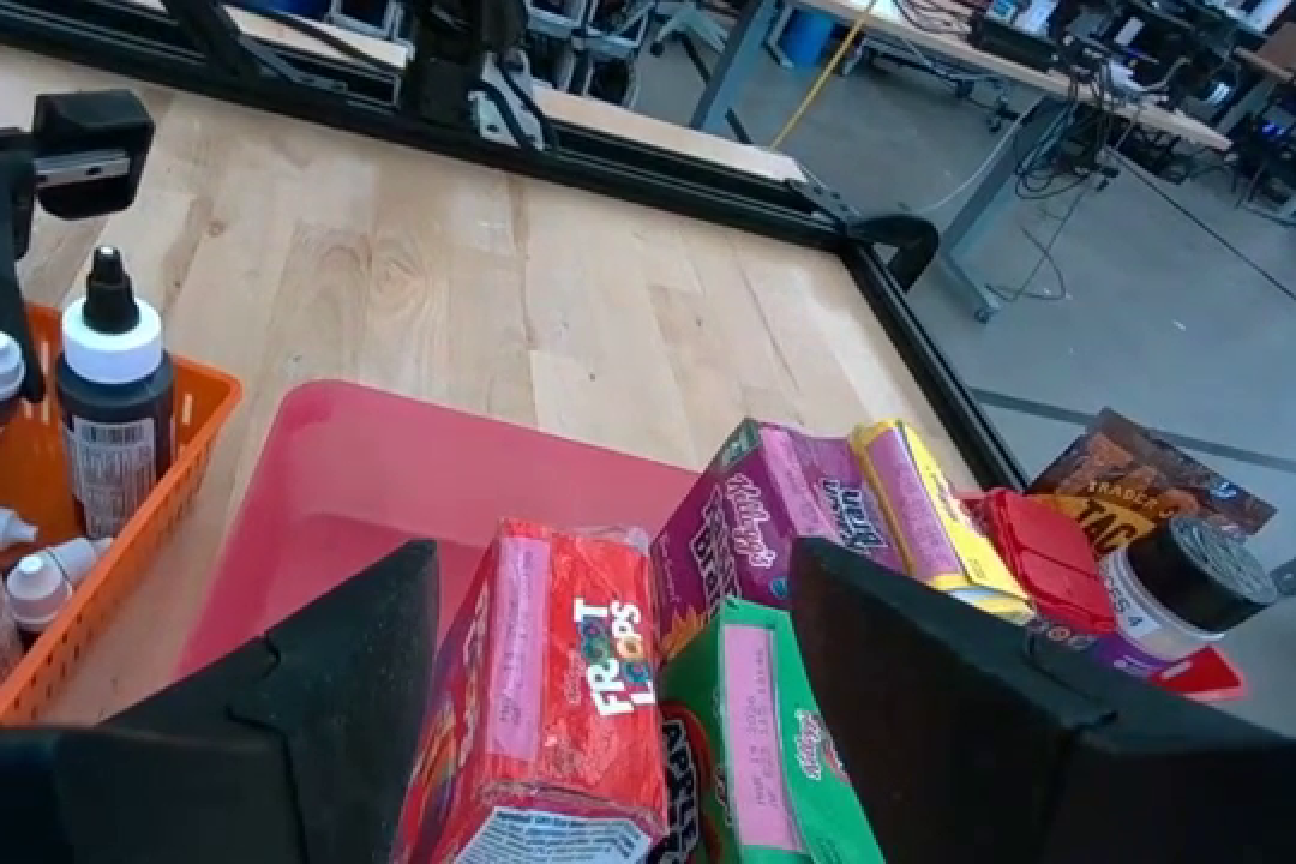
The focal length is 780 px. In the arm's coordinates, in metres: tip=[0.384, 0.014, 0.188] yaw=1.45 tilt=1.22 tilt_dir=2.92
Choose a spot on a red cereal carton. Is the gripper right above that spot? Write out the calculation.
Red cereal carton: pixel (536, 776)
Spot straight below the gripper: (494, 782)
Error right in the picture ≈ 0.009 m
Error up in the picture ≈ 0.002 m
Picture right, in the arm's axes = (cos(yaw), sin(yaw)) = (cos(1.45), sin(1.45)) = (0.121, 0.993)
Picture up, in the arm's axes = (-sin(yaw), cos(yaw)) = (-0.993, 0.121)
Move = error right × picture right + error up × picture up = 0.009 × (0.121, 0.993) + 0.002 × (-0.993, 0.121) = (-0.001, 0.009) m
New position = tip + move = (0.384, 0.014) + (-0.001, 0.009) = (0.383, 0.023) m
Length of the move = √((-0.001)² + 0.009²) = 0.009 m
Lined up (within 0.02 m)? 0.009 < 0.02, so yes
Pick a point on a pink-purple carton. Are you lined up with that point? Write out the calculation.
Pink-purple carton: pixel (781, 490)
Spot straight below the gripper: (494, 782)
Error right in the picture ≈ 0.085 m
Error up in the picture ≈ 0.099 m
Picture right, in the arm's axes = (cos(yaw), sin(yaw)) = (cos(1.45), sin(1.45)) = (0.121, 0.993)
Picture up, in the arm's axes = (-sin(yaw), cos(yaw)) = (-0.993, 0.121)
Move = error right × picture right + error up × picture up = 0.085 × (0.121, 0.993) + 0.099 × (-0.993, 0.121) = (-0.088, 0.096) m
New position = tip + move = (0.384, 0.014) + (-0.088, 0.096) = (0.296, 0.110) m
Length of the move = √((-0.088)² + 0.096²) = 0.130 m
Lined up (within 0.02 m)? 0.130 ≥ 0.02, so no
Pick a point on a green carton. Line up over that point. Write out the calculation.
Green carton: pixel (764, 802)
Spot straight below the gripper: (494, 782)
Error right in the picture ≈ 0.060 m
Error up in the picture ≈ 0.003 m
Picture right, in the arm's axes = (cos(yaw), sin(yaw)) = (cos(1.45), sin(1.45)) = (0.121, 0.993)
Picture up, in the arm's axes = (-sin(yaw), cos(yaw)) = (-0.993, 0.121)
Move = error right × picture right + error up × picture up = 0.060 × (0.121, 0.993) + 0.003 × (-0.993, 0.121) = (0.004, 0.060) m
New position = tip + move = (0.384, 0.014) + (0.004, 0.060) = (0.388, 0.074) m
Length of the move = √(0.004² + 0.060²) = 0.060 m
Lined up before the move (within 0.02 m)? 0.060 ≥ 0.02, so no
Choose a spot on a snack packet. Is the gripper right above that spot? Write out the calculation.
Snack packet: pixel (1122, 481)
Spot straight below the gripper: (494, 782)
Error right in the picture ≈ 0.286 m
Error up in the picture ≈ 0.180 m
Picture right, in the arm's axes = (cos(yaw), sin(yaw)) = (cos(1.45), sin(1.45)) = (0.121, 0.993)
Picture up, in the arm's axes = (-sin(yaw), cos(yaw)) = (-0.993, 0.121)
Move = error right × picture right + error up × picture up = 0.286 × (0.121, 0.993) + 0.180 × (-0.993, 0.121) = (-0.144, 0.306) m
New position = tip + move = (0.384, 0.014) + (-0.144, 0.306) = (0.240, 0.320) m
Length of the move = √((-0.144)² + 0.306²) = 0.338 m
Lined up (within 0.02 m)? 0.338 ≥ 0.02, so no
